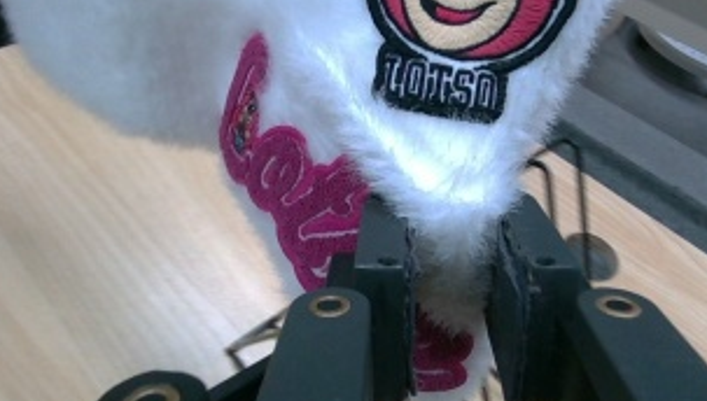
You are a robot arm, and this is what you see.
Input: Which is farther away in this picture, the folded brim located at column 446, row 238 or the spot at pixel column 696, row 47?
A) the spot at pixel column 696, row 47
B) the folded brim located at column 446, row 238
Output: A)
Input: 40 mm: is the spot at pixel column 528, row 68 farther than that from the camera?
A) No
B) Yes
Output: B)
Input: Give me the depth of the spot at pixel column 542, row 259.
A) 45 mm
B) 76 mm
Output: B)
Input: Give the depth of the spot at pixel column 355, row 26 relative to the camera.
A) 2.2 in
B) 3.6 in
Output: B)
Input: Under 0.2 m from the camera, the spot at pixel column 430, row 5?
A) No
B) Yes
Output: B)
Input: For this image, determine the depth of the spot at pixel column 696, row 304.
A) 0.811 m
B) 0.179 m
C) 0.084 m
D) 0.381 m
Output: D)
